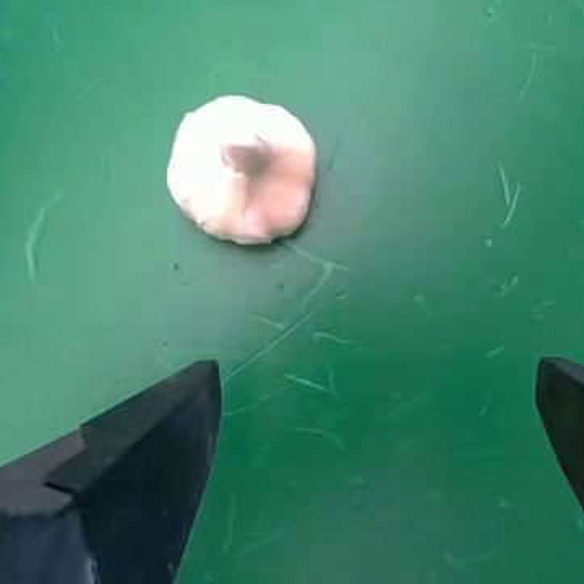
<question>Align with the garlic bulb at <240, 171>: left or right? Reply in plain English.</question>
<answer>Left, I think.</answer>
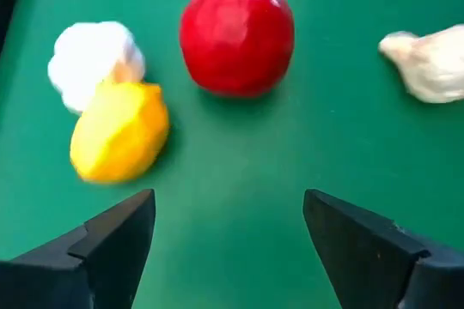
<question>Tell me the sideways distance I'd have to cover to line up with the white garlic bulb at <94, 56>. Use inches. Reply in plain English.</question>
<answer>3 in left.</answer>
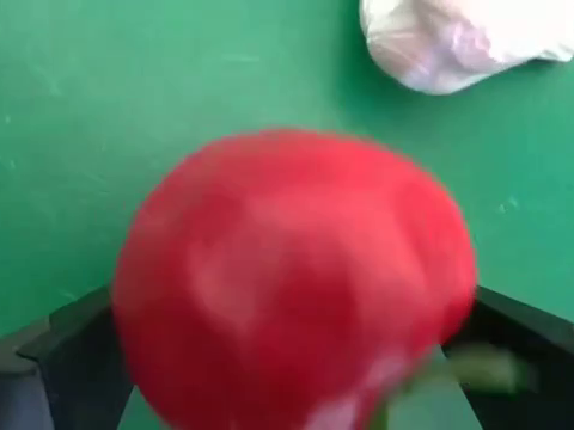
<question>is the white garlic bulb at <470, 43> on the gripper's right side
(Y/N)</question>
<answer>Y.</answer>
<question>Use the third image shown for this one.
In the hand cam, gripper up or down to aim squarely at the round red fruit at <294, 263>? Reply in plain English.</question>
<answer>Head up to aim at the round red fruit at <294, 263>.</answer>
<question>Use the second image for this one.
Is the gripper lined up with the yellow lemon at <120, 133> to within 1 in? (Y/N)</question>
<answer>N.</answer>
